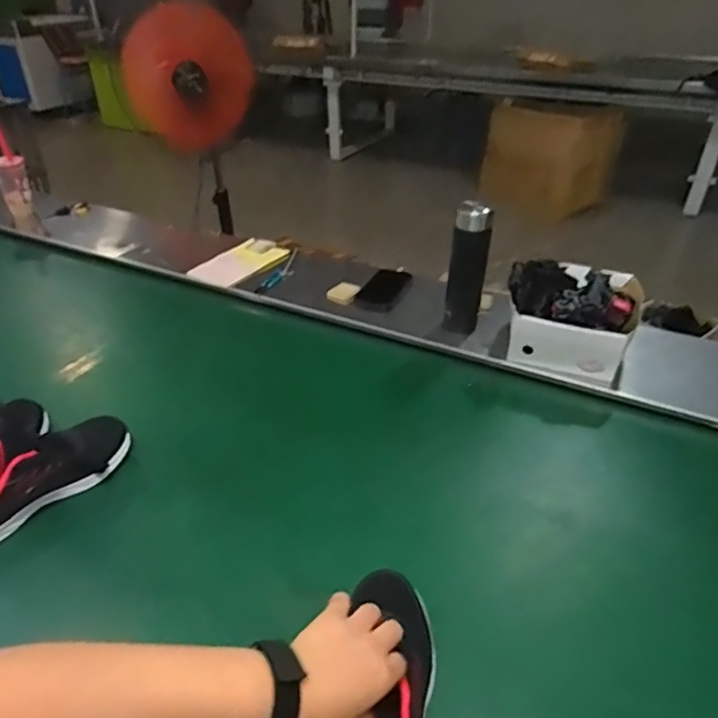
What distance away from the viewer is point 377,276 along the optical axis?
4.130 feet

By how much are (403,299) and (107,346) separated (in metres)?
0.572

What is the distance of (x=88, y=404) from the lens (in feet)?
3.004

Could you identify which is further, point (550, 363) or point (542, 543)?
point (550, 363)

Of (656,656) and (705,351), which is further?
(705,351)

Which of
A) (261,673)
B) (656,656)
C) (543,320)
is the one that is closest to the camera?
(261,673)

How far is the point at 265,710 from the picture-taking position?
37.4 cm

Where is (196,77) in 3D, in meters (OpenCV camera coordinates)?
(-0.509, -0.869, 1.891)

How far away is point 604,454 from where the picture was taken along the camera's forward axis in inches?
34.69

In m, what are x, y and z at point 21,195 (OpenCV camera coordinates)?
(-0.890, -0.426, 1.554)

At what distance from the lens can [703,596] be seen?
68.6 centimetres

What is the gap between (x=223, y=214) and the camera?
258.2 cm

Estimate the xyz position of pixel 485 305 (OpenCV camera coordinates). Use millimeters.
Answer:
(247, -101, 1180)

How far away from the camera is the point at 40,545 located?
0.703 meters

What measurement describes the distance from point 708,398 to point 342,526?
0.640 m

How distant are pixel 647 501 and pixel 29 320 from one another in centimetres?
112.6

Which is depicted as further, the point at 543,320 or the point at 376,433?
the point at 543,320

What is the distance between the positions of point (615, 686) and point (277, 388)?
0.570m

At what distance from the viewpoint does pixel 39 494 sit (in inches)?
28.72

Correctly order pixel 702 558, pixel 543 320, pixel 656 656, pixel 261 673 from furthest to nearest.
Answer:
pixel 543 320, pixel 702 558, pixel 656 656, pixel 261 673

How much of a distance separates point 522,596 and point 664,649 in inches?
6.26

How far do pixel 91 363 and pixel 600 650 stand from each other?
893 millimetres

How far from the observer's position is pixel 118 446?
2.633 ft
